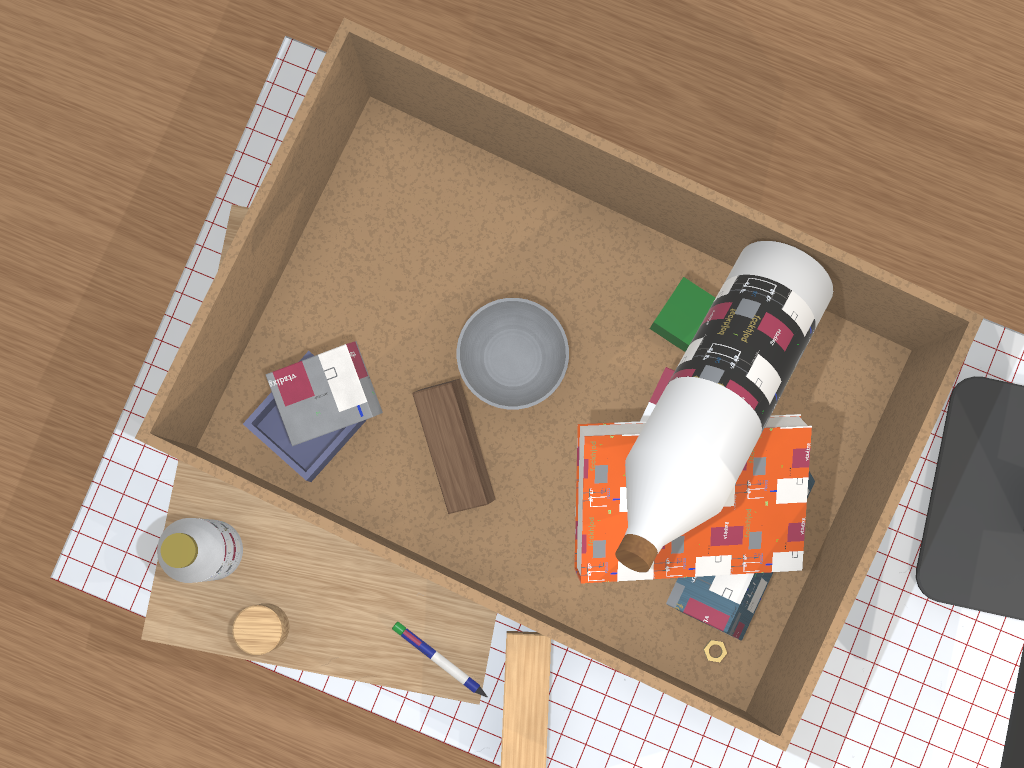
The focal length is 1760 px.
Prompt: I want to know how far the bottle @ x=199, y=550 is from the camera. (in m)
Response: 1.53

Prompt: I want to know how far the spot at pixel x=859, y=366 is from the camera. (in m)
Response: 1.69

Prompt: I want to know how far the block @ x=525, y=700 is from the camera. (in m)
Response: 1.62

Prompt: I want to know how far the spot at pixel x=175, y=571 is from the camera. (in m)
Response: 1.54

Prompt: I want to know how far the spot at pixel x=399, y=362 is from the camera. (in m)
Response: 1.69

Prompt: I want to know how far the spot at pixel x=538, y=157 is from the camera. (in m)
Response: 1.63

Prompt: is the camera less than 1 m away from the spot at pixel x=563, y=102
Return a boolean.
Response: false

Prompt: How far does the spot at pixel x=326, y=709 lie from the point of view of this shot, in m?
Response: 2.27

